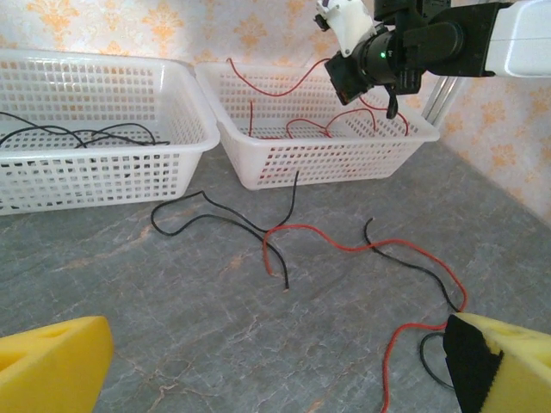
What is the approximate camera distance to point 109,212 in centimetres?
41.5

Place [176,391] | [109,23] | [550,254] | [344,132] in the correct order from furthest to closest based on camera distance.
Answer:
[344,132], [550,254], [109,23], [176,391]

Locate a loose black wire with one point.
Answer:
(205, 216)

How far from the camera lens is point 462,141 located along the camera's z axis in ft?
2.579

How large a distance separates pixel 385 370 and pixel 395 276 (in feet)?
0.427

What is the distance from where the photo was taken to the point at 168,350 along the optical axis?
0.989 ft

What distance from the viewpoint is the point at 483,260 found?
48.2 centimetres

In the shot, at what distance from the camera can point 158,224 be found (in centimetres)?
41.5

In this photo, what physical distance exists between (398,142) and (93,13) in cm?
47.3

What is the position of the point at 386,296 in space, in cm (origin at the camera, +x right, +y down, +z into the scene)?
(13.5, 10.5, 39.8)

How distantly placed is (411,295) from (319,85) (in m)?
0.440

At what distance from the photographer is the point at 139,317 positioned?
320 millimetres

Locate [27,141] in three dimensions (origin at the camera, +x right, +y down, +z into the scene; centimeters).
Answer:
(-34.9, -9.4, 48.2)

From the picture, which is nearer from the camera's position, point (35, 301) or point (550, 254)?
point (35, 301)

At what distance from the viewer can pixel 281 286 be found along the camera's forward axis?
1.245ft

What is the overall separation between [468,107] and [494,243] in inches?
15.26

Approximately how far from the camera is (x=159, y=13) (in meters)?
0.504

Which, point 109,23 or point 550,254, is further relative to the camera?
point 550,254

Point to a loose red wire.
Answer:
(349, 249)
